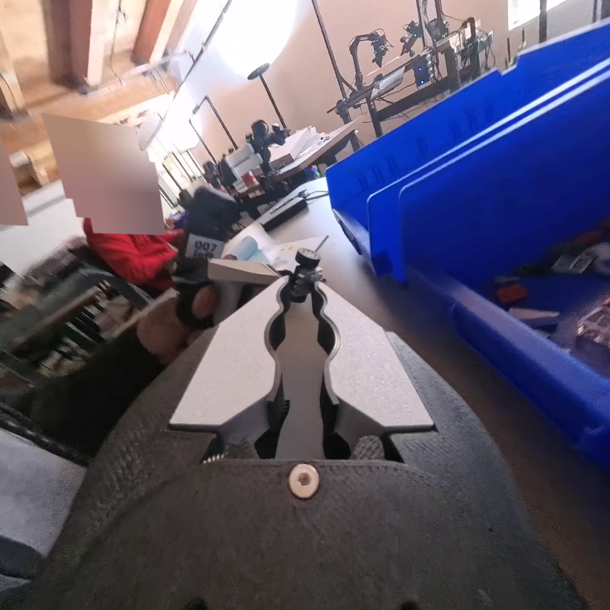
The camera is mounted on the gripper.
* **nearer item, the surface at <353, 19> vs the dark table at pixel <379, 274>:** The dark table at pixel <379, 274>.
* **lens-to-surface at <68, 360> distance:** 311 cm.
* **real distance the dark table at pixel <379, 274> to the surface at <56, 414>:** 35 cm.
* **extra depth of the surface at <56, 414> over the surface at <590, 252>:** 8 cm.
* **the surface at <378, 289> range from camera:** 27 cm.
